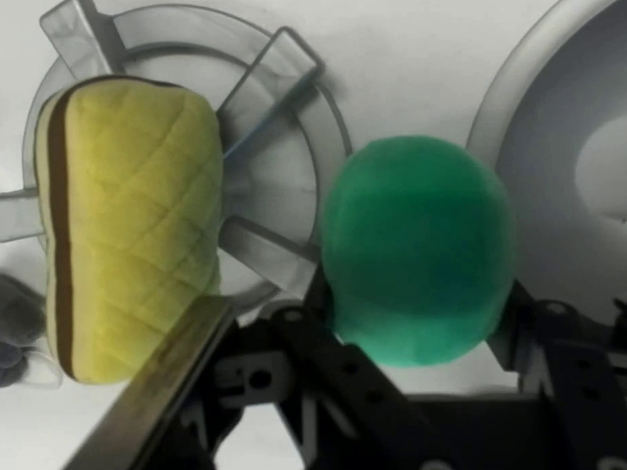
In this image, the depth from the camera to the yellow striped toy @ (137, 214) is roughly 13 centimeters.
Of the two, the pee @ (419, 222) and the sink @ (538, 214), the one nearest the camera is the pee.
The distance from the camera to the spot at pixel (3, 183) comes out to 22 centimeters.
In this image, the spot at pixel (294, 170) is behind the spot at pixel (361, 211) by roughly 6 centimeters.
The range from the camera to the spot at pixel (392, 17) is 18 centimeters.
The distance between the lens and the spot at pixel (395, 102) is 18 centimeters.
